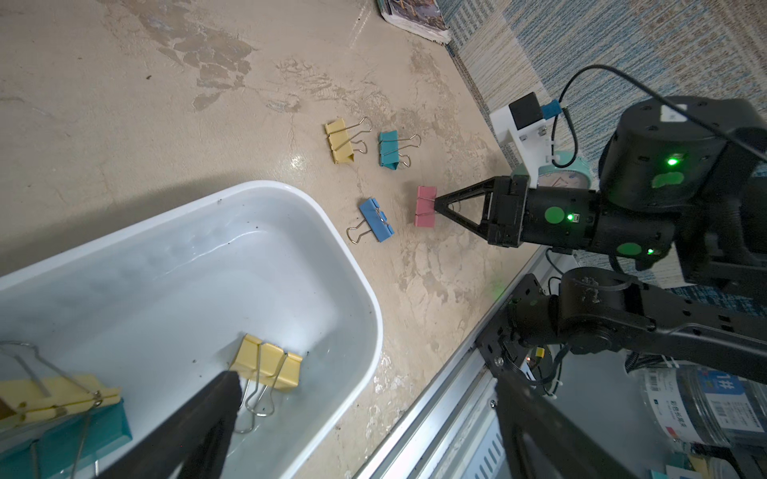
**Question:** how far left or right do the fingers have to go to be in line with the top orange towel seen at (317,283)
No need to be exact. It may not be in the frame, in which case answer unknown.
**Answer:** unknown

**Question:** Point to a yellow binder clip, then give the depth in millimetres. It may not be in the frame, in which case answer unknown.
**Answer:** (270,365), 209 mm

**Question:** Point to the storage box. It may not be in the frame, in which case answer unknown.
**Answer:** (187,270)

